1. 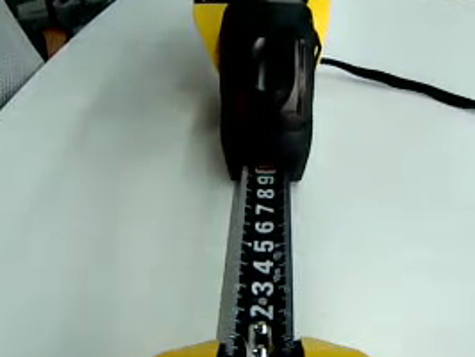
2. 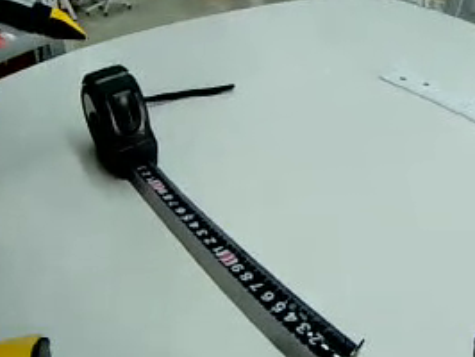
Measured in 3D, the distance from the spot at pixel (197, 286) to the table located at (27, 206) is 17.8cm.
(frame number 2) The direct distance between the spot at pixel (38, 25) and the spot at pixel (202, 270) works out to 28.8cm.
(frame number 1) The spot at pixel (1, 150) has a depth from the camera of 22.9cm.
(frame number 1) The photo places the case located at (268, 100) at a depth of 16.3cm.
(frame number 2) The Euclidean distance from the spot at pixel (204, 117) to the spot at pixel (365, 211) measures 20.7cm.
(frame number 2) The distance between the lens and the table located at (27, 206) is 30.0cm.
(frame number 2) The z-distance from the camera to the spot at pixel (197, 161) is 34.5cm.
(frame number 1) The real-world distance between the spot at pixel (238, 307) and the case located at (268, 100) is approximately 8.8cm.
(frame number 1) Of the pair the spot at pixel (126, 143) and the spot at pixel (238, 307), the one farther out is the spot at pixel (126, 143).
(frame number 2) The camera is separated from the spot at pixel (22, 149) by 37.4cm.
